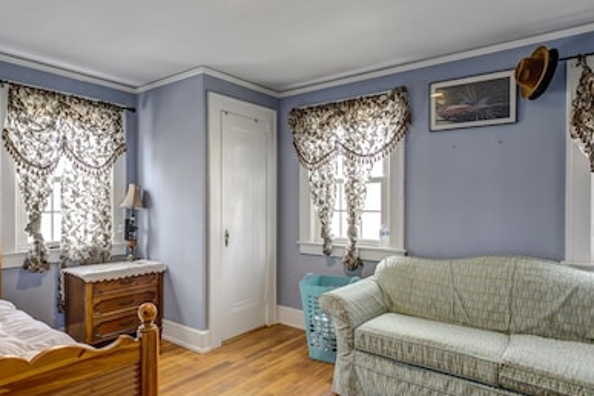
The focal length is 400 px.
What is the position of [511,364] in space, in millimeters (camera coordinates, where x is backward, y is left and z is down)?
(-2129, -1093, 853)

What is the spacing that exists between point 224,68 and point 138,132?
119 cm

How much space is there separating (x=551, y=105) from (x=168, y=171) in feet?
10.2

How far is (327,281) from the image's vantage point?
3.72 m

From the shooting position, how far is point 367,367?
2.59 meters

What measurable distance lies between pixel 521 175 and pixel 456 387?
1.54 metres

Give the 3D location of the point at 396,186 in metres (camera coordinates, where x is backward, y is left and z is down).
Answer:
(-3.48, -0.84, -0.10)

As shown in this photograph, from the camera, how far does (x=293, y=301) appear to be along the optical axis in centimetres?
409

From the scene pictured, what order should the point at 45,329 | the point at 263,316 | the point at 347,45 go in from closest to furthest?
the point at 45,329 < the point at 347,45 < the point at 263,316

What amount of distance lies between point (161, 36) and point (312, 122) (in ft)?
5.24

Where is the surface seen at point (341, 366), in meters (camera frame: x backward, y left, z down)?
(-2.68, -0.28, 1.11)

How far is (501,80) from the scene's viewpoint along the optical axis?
300cm

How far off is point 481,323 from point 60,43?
3.55 metres

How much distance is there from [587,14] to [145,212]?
379 cm

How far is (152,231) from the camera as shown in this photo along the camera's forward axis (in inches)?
152

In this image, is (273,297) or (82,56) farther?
(273,297)

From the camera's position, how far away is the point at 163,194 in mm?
3754

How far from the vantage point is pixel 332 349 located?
10.6 ft

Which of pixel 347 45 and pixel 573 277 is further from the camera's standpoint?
pixel 347 45

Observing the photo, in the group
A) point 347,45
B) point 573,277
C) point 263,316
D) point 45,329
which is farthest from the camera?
point 263,316

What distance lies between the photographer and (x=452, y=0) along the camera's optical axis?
2366 millimetres

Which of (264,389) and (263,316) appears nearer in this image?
(264,389)

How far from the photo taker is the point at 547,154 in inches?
112
